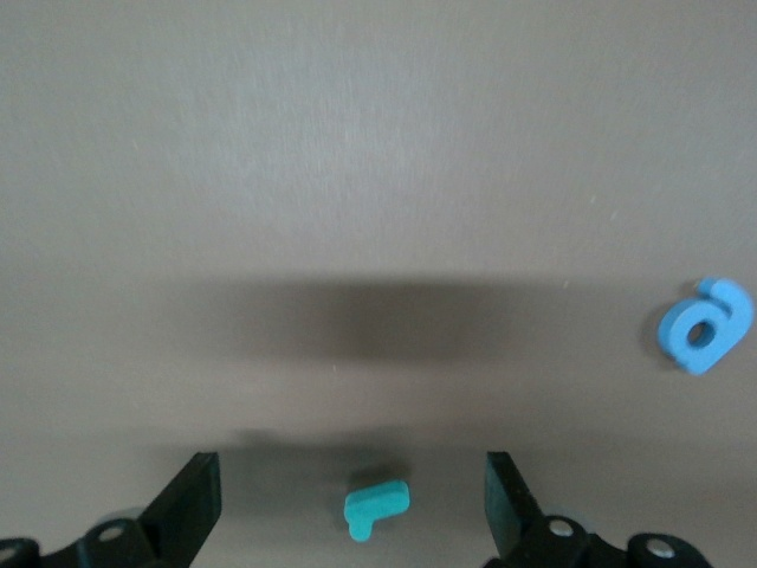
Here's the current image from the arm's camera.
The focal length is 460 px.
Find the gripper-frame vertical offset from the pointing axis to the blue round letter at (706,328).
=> 1.9 in up
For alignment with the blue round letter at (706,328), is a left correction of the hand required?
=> No
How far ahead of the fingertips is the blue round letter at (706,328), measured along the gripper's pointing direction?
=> About 0.4 in
